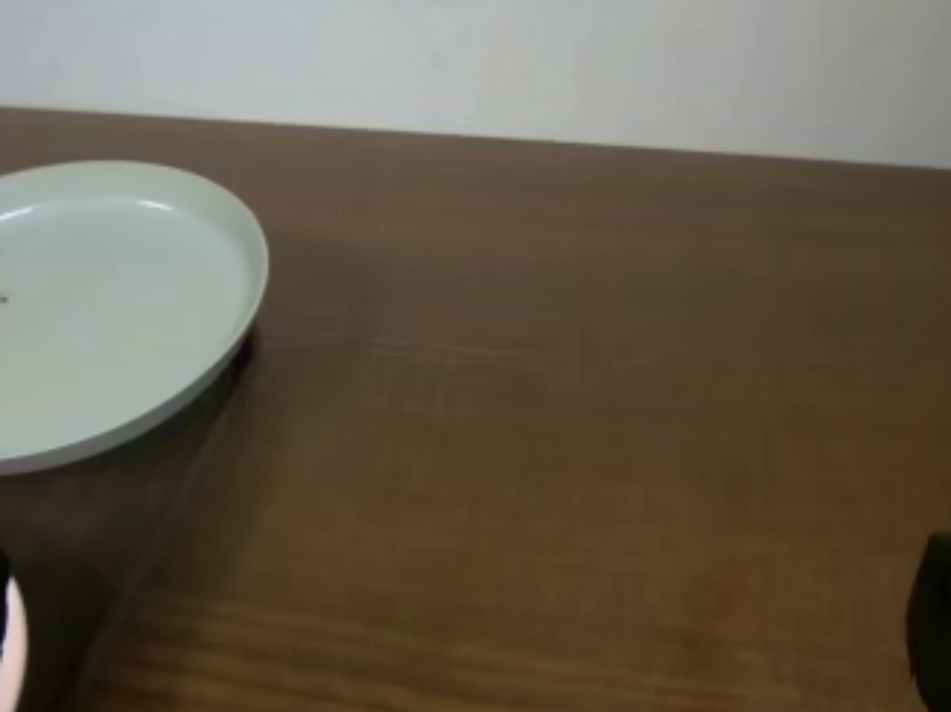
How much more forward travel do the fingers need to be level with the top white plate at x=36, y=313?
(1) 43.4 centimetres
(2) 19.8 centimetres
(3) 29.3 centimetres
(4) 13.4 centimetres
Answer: 3
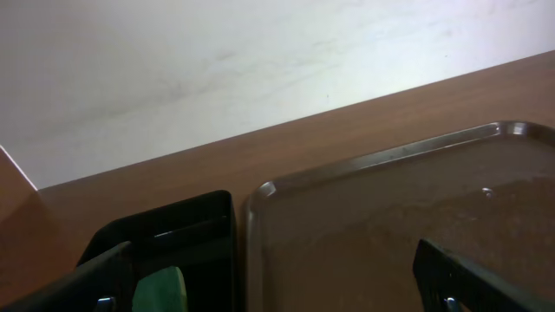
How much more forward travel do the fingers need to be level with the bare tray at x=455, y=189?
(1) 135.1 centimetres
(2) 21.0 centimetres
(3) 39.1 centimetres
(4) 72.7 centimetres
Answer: 2
